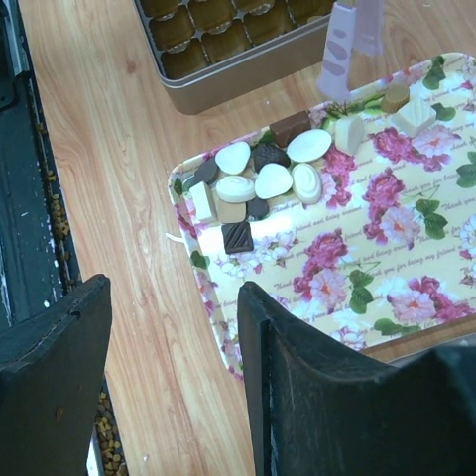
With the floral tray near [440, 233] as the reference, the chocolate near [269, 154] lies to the left in the picture.
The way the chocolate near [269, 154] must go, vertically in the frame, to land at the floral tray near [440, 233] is down.
